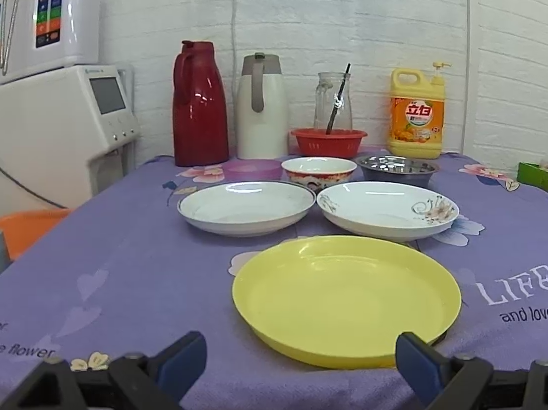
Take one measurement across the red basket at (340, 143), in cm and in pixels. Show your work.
Actual size ≈ 14.6 cm
Opposite edges: (297, 142), (360, 144)
Size in pixels = √((360 − 297)² + (144 − 142)²) = 63 px
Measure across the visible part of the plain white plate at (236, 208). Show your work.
Actual size ≈ 16.4 cm
Opposite edges: (180, 214), (313, 204)
Size in pixels = √((313 − 180)² + (214 − 204)²) = 133 px
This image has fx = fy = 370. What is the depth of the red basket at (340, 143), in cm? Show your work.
Distance = focal length × actual size / size in pixels = 370 × 14.6 / 63 = 85.7 cm
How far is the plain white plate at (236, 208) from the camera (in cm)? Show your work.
Distance = focal length × actual size / size in pixels = 370 × 16.4 / 133 = 45.6 cm
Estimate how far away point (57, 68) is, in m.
0.631
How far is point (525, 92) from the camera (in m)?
0.968
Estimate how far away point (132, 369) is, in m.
0.085
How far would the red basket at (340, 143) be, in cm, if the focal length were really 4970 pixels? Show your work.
Distance = focal length × actual size / size in pixels = 4970 × 14.6 / 63 = 1151.8 cm
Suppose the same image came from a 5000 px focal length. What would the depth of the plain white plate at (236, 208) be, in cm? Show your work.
Distance = focal length × actual size / size in pixels = 5000 × 16.4 / 133 = 616.5 cm
